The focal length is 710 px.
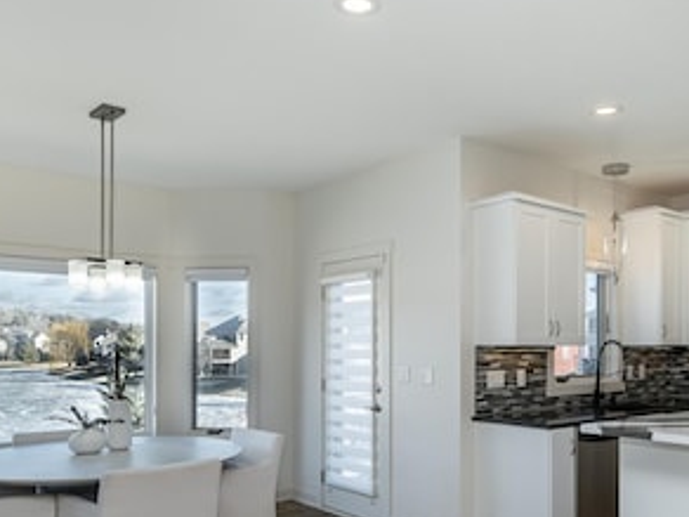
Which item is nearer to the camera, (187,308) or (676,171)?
(676,171)

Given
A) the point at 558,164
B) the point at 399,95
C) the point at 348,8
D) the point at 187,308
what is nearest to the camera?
the point at 348,8

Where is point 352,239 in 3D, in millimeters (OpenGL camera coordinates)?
(91, 125, -5604)

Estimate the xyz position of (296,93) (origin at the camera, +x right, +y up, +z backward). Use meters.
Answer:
(-0.23, 0.86, -4.01)

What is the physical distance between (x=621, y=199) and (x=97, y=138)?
156 inches

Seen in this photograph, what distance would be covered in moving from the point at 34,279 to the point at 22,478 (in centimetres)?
263

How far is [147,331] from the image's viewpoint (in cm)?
621

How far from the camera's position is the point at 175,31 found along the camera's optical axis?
335cm

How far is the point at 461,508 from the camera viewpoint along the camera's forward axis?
14.5ft

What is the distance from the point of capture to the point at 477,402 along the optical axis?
4.59 metres

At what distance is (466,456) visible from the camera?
14.7 feet

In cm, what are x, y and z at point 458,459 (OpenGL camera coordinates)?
(76, -132, -445)

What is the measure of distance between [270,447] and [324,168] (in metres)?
2.18

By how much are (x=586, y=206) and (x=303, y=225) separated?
238cm

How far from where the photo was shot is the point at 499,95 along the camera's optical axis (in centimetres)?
392

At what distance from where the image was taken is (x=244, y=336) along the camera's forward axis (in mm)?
6182

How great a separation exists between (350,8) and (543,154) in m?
2.48

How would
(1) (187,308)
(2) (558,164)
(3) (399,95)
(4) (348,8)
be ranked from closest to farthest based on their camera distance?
(4) (348,8) → (3) (399,95) → (2) (558,164) → (1) (187,308)

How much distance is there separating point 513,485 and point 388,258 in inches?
73.3

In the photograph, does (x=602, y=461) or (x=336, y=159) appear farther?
(x=336, y=159)

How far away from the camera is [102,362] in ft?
19.7

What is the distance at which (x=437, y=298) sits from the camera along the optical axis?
15.5 ft

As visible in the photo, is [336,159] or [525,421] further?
[336,159]
